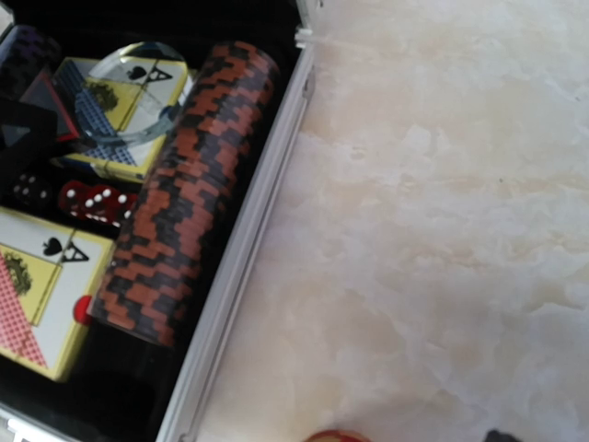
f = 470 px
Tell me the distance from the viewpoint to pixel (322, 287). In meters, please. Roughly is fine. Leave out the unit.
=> 0.20
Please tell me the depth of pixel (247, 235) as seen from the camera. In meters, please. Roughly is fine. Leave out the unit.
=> 0.19
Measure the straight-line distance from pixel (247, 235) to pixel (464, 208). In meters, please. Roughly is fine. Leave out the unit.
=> 0.10
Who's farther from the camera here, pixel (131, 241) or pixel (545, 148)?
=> pixel (545, 148)
